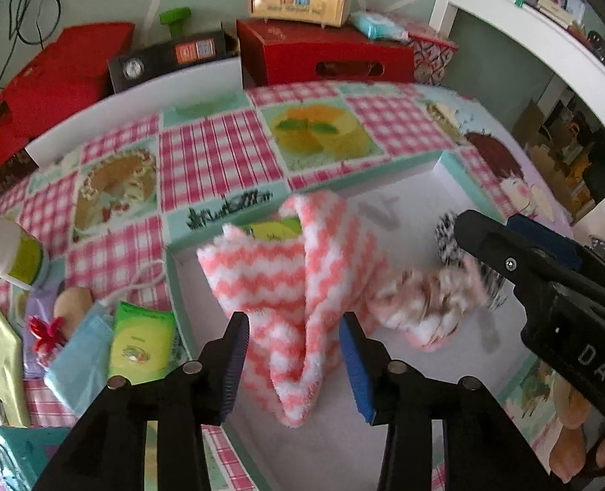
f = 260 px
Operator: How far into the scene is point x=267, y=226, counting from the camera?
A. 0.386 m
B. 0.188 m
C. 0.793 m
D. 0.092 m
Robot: B
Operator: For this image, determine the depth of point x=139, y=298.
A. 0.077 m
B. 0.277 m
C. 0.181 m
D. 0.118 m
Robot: C
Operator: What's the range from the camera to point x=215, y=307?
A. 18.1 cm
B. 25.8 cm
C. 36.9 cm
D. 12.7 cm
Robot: A
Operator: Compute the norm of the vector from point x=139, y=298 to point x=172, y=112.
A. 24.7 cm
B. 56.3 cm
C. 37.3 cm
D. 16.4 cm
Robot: A
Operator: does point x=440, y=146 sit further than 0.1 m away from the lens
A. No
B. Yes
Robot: B
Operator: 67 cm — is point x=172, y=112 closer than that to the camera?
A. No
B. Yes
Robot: B
